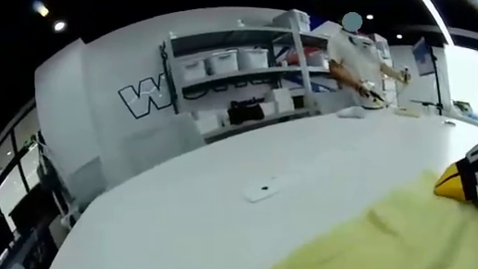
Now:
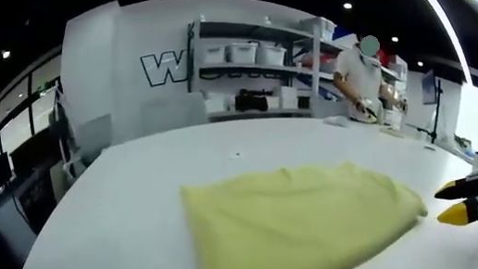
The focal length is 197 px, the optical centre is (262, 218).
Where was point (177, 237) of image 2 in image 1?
out of view
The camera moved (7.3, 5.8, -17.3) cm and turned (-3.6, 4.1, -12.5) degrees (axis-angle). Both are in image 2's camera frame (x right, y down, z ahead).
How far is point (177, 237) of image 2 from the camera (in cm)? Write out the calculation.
Same point in image 1: out of view, so can't triangulate
Estimated depth ≈ 26.6 cm
